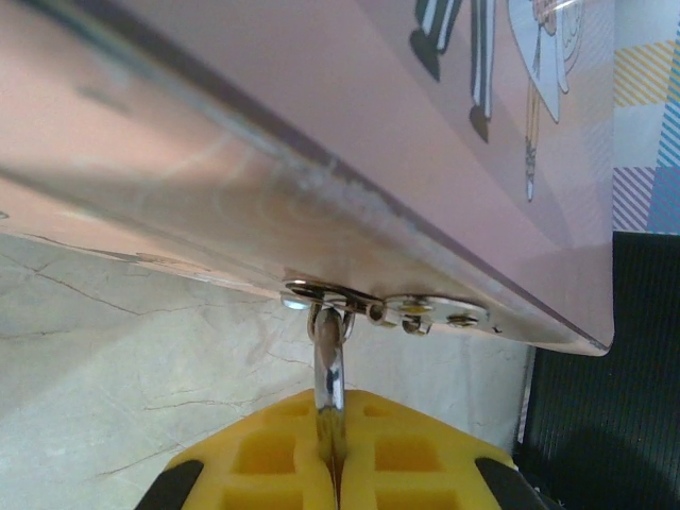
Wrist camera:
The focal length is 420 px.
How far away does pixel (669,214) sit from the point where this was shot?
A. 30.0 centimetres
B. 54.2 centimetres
B
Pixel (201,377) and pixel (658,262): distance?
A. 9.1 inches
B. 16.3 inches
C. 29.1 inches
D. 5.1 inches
B
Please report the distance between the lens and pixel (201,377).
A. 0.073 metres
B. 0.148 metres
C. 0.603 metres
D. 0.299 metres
B
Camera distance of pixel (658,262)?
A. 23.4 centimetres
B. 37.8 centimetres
B
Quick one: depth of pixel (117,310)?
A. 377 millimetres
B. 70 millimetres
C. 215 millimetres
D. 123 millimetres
D
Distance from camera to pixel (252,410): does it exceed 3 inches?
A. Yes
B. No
A
